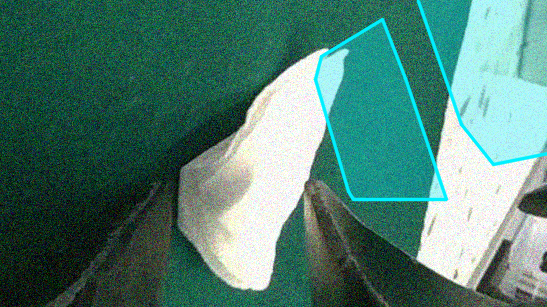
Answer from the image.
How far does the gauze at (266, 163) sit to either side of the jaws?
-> Right 0.8 cm
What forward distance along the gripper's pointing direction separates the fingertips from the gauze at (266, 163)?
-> 1.3 cm
